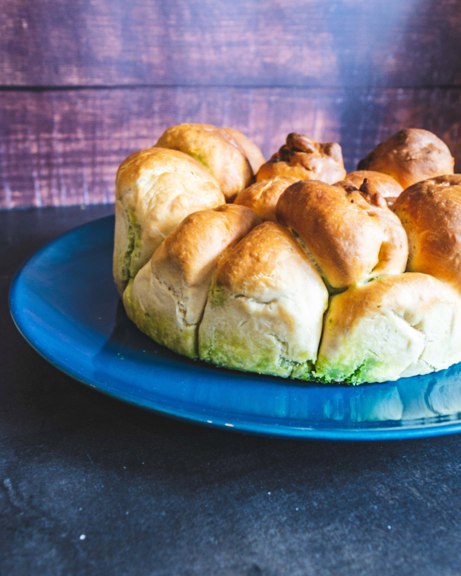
What's the grasp width for the golden brown bread roll near column 264, row 307? Spell it out. five centimetres
What's the depth of the golden brown bread roll near column 264, row 307 in this frame? Spell it out. thirty-two centimetres
